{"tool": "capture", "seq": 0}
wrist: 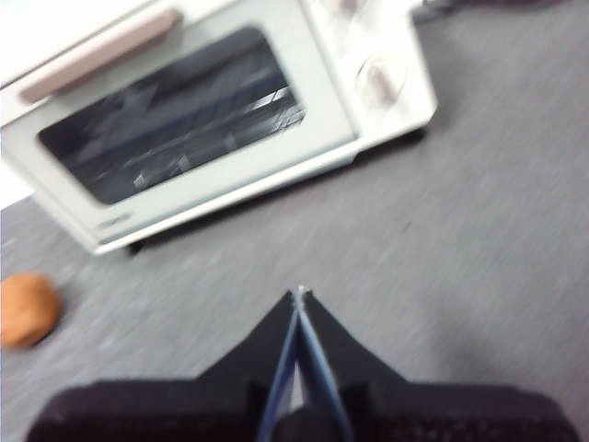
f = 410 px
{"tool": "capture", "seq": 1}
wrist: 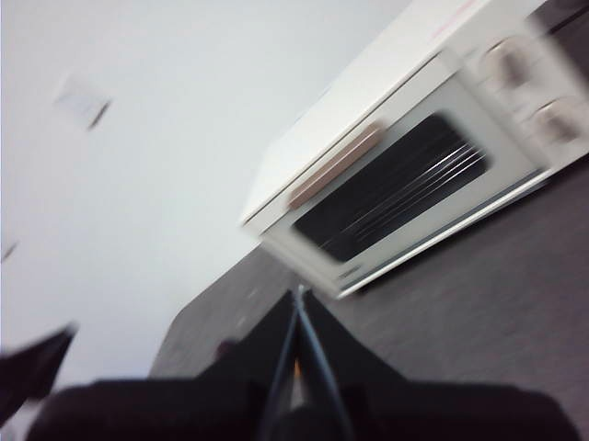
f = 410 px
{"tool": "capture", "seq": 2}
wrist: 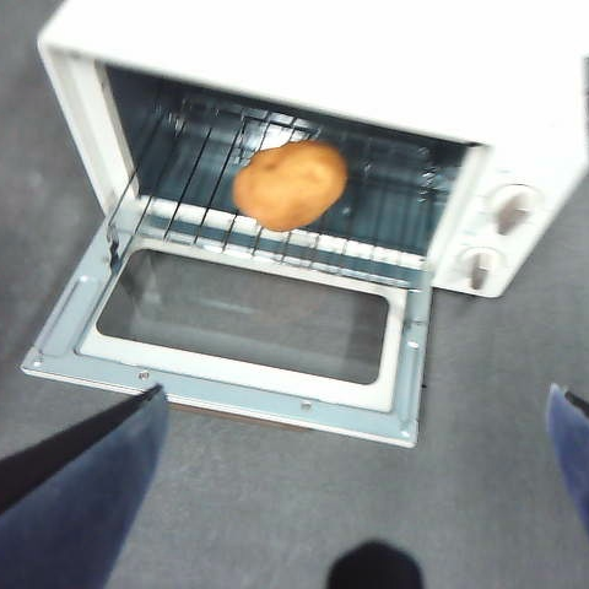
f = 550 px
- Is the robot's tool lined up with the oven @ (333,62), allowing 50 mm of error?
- no
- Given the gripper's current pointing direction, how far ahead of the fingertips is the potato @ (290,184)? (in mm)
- 291 mm
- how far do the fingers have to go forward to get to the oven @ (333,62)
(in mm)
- 283 mm
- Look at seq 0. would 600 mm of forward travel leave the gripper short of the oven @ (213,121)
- no
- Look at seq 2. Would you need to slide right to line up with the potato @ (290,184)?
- no
